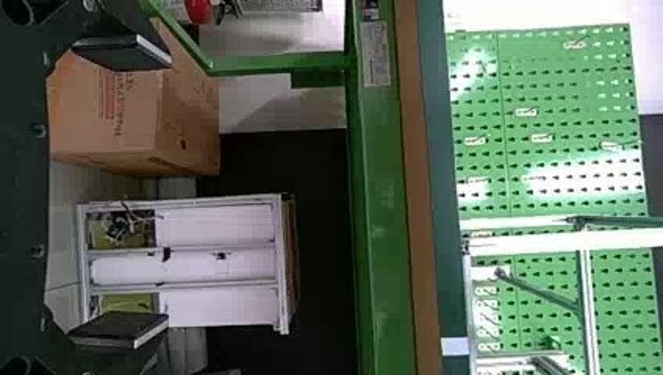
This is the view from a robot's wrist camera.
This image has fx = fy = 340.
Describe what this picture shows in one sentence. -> A sideways view of a workshop-like space shows a cardboard box and a metal-framed unit with white panels on the left, a green beam in the middle, and a green pegboard with metal framing on the right.
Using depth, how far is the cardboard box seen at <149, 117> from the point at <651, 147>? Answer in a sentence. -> They're about 172.1 centimeters apart.
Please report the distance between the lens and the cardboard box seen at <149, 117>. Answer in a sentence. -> The cardboard box seen at <149, 117> sits about 74.9 centimeters away.
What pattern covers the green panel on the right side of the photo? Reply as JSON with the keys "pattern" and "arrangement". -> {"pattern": "small holes", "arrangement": "regular rows"}
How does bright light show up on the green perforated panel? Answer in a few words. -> As white, glaring reflections
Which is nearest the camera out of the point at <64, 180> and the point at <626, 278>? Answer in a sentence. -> The point at <64, 180> is closer to the camera.
